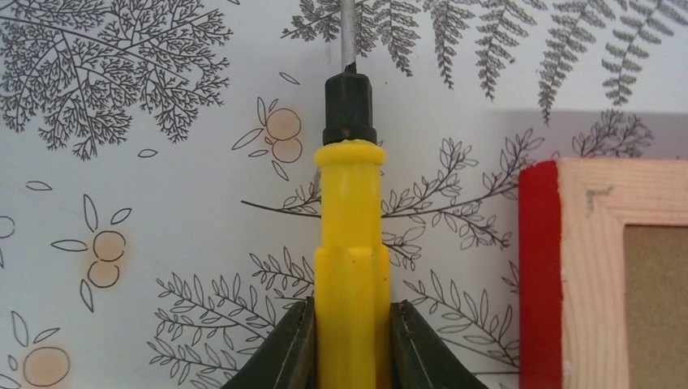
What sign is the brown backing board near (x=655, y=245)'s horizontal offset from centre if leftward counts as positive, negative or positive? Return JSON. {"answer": "negative"}
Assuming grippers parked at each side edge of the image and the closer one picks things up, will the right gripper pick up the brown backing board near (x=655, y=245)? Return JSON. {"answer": "yes"}
